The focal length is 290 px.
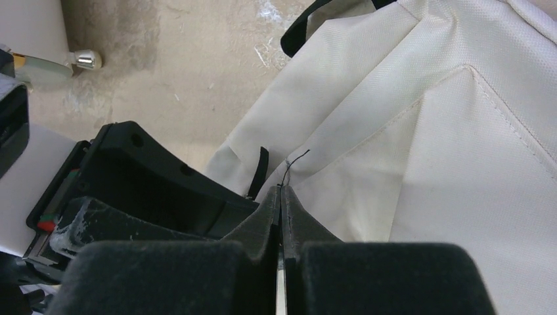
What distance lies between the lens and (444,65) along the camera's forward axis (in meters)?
0.15

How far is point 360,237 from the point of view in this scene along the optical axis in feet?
0.61

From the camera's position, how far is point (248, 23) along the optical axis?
266 mm

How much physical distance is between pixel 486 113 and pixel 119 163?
187 millimetres

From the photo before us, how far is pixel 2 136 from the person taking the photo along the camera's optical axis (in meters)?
0.11

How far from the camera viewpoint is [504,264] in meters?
0.14

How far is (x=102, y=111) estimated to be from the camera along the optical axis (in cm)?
38.3

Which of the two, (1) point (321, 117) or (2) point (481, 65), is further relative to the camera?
(1) point (321, 117)

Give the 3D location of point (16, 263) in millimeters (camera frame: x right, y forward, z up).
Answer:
(-138, 145, -52)

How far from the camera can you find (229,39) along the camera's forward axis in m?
0.28

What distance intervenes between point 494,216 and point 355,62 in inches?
4.45

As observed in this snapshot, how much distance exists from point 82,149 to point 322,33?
0.16 m

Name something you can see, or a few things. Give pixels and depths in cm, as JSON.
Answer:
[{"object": "bag", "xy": [460, 131], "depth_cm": 14.5}]

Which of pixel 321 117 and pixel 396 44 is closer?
pixel 396 44

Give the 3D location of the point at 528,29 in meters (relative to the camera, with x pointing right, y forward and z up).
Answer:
(0.109, 0.125, 0.059)

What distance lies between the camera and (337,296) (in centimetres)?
3.0

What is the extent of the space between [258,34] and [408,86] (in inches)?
6.21

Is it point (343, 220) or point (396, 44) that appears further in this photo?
point (343, 220)
